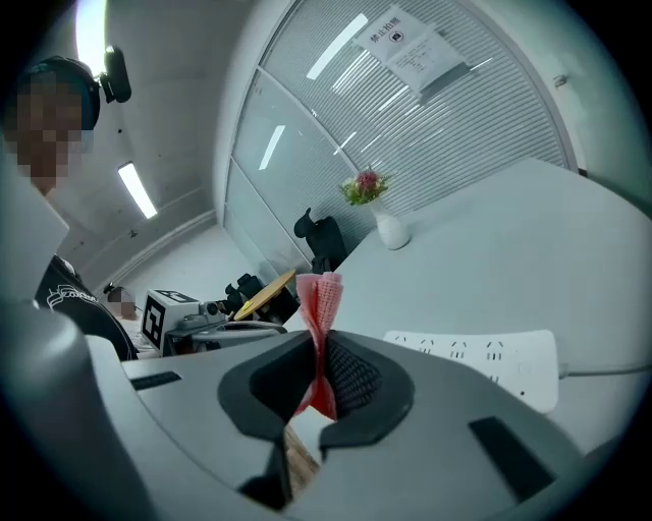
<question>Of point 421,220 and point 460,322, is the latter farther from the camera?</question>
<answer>no</answer>
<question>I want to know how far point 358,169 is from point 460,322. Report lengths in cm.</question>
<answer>approx. 97.1 cm</answer>
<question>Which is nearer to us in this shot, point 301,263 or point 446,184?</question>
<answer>point 446,184</answer>
